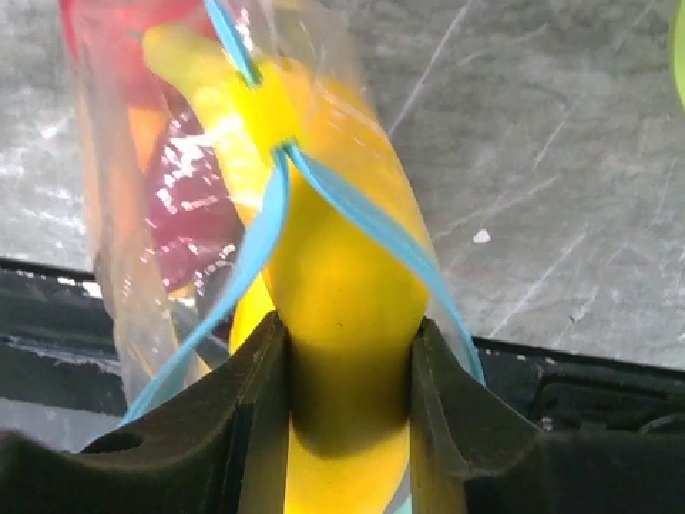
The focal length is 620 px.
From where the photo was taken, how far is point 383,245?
0.119m

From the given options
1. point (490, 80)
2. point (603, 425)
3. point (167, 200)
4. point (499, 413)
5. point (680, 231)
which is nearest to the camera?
point (499, 413)

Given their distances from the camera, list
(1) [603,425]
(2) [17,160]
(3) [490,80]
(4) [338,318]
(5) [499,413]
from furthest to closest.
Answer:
1. (1) [603,425]
2. (2) [17,160]
3. (3) [490,80]
4. (4) [338,318]
5. (5) [499,413]

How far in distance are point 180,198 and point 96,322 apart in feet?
0.929

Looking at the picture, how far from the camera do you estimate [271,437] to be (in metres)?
0.104

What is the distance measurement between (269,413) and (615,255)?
11.98 inches

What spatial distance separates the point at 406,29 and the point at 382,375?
22.4cm

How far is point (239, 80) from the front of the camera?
0.136m

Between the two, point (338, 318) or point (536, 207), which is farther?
point (536, 207)

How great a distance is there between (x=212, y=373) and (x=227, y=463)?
28 millimetres

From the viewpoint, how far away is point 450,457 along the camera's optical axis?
0.066 metres

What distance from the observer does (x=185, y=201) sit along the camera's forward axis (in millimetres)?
177

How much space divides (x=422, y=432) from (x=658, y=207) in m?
0.291

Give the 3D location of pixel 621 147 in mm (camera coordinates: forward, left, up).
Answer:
(318, -148, 58)

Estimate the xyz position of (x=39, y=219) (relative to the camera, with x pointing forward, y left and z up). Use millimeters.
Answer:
(392, 188, 23)

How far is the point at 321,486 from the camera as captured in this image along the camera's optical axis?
0.141 m

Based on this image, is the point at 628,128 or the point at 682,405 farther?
the point at 682,405

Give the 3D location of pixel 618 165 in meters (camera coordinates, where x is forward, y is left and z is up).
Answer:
(0.324, -0.149, 0.049)

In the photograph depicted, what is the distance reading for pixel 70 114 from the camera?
35.1 centimetres

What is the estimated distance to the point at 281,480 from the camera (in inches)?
4.66

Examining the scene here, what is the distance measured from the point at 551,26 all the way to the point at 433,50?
0.058 m

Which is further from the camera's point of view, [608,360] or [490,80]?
[608,360]

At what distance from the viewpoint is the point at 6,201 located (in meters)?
0.389
